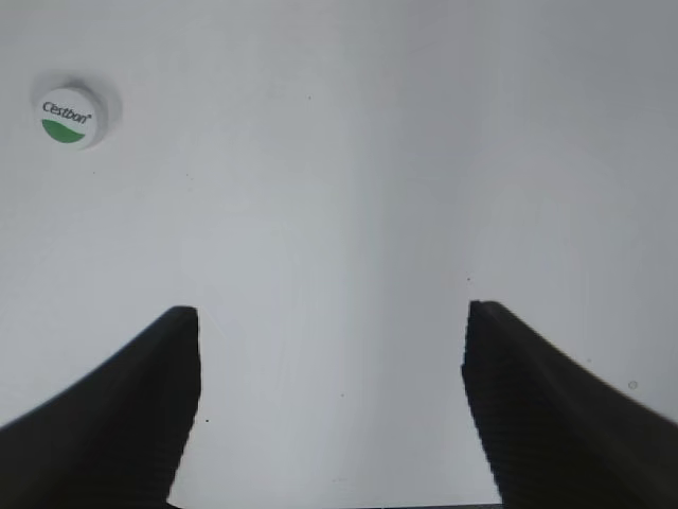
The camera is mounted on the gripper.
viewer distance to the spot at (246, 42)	26 cm
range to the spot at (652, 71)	27 cm
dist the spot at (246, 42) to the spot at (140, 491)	22 cm
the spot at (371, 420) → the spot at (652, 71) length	25 cm
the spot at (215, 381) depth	31 cm
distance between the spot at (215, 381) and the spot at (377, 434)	10 cm
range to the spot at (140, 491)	9 cm
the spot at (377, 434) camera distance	32 cm
